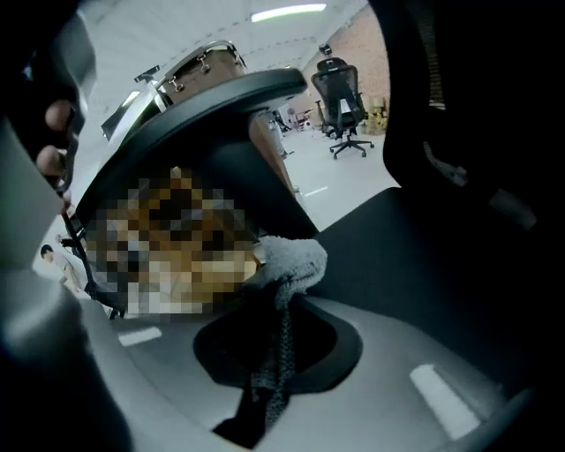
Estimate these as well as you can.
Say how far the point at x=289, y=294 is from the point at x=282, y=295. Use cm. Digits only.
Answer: 0.5
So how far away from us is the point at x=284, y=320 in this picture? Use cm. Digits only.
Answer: 9.1
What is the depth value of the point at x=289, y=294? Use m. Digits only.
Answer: 0.096
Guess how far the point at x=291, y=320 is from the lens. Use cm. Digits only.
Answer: 9.2
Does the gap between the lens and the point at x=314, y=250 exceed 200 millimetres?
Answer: no
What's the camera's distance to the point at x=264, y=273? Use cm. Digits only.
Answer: 9.5
